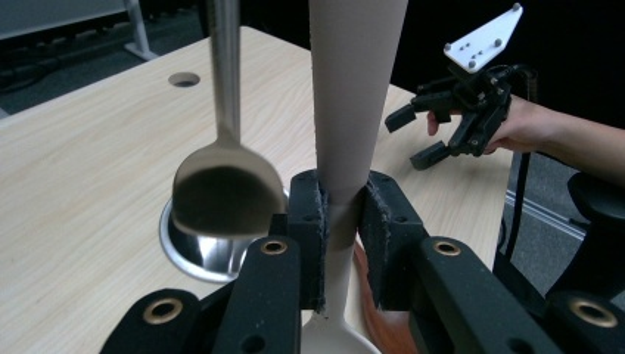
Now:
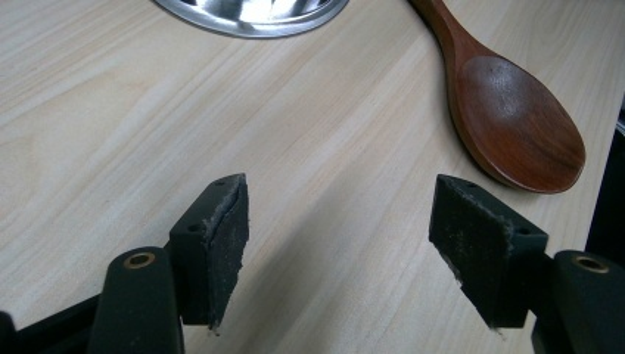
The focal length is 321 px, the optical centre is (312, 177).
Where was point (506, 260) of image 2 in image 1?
on the gripper
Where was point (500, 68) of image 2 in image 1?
hidden
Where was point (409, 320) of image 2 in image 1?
out of view
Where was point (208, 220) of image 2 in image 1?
on the gripper
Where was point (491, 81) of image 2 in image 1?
hidden
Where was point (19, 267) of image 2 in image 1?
out of view
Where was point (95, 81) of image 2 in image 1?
hidden
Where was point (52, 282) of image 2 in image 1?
out of view
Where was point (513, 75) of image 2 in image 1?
hidden
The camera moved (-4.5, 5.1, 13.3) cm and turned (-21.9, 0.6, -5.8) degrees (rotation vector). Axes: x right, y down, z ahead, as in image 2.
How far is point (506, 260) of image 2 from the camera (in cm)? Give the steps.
In image 1: it moves with the camera, so can't triangulate
Estimated depth ≈ 7.0 cm
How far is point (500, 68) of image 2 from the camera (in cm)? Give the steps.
In image 1: hidden, so can't triangulate
Estimated depth ≈ 19.7 cm
